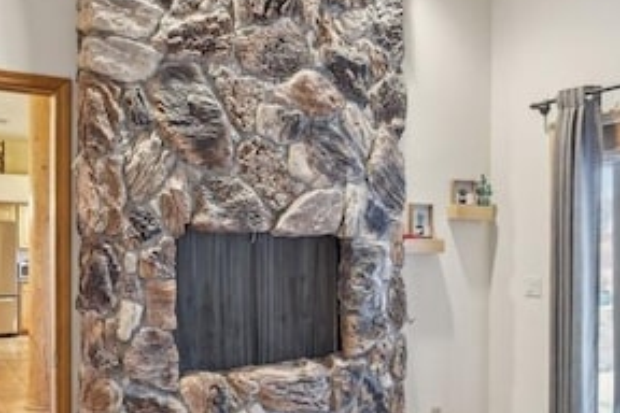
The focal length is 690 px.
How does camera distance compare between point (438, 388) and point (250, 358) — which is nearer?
point (250, 358)

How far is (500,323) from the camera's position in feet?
14.2

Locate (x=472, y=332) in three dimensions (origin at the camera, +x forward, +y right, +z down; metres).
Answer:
(4.33, 1.04, 0.81)

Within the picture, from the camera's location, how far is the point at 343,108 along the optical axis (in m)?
3.63

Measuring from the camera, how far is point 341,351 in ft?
11.8

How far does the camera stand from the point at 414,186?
4.14 m

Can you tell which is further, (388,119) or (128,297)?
(388,119)

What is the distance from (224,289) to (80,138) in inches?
36.9

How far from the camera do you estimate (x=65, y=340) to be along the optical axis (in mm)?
2982

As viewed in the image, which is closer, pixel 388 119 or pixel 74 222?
pixel 74 222

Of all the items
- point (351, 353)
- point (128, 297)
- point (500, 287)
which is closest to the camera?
point (128, 297)

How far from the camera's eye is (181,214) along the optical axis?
3073 millimetres

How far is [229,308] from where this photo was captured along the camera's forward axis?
10.9ft

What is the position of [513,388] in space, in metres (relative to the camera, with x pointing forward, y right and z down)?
(4.24, 1.28, 1.15)

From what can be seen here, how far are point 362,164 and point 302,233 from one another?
53cm

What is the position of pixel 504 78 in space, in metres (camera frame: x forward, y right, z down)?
(4.40, 1.23, -0.80)

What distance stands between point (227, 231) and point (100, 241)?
585 mm

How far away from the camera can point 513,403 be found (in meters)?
4.23

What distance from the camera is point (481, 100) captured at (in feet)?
14.6

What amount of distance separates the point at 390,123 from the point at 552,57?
110cm

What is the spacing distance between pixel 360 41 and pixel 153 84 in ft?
3.94

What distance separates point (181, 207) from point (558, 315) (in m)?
2.13

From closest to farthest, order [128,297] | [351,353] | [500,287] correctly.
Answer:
[128,297]
[351,353]
[500,287]
